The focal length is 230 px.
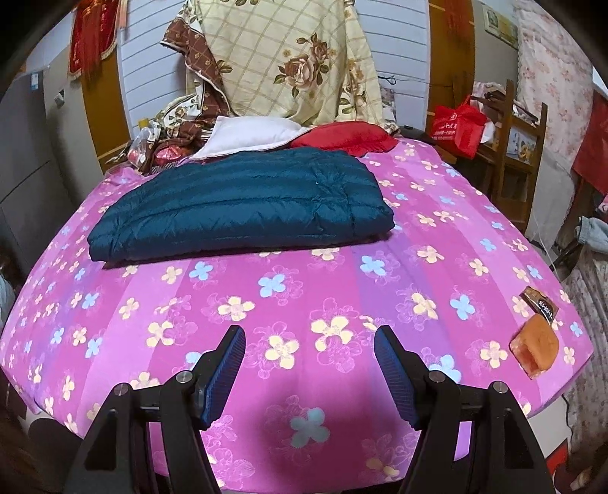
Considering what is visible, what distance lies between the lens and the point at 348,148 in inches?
26.57

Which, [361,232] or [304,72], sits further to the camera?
[304,72]

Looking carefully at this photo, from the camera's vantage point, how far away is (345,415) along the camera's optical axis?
0.184 metres

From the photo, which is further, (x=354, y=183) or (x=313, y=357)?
(x=354, y=183)

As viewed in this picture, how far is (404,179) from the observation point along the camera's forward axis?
55.4 centimetres

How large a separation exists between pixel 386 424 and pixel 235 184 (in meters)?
0.387

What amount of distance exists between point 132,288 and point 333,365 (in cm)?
33.1

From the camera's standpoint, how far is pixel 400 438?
0.523 ft

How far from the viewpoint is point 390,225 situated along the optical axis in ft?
1.127

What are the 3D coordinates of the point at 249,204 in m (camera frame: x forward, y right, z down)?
(0.327, -0.081, -0.091)

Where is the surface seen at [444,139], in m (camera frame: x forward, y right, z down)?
(0.933, 0.737, -0.669)

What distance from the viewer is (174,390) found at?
63 millimetres

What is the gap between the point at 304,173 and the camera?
0.378 m

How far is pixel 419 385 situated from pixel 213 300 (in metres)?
0.277

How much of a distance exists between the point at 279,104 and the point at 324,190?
0.865m

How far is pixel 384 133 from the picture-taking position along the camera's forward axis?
0.736 meters

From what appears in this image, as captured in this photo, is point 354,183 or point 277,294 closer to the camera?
point 277,294
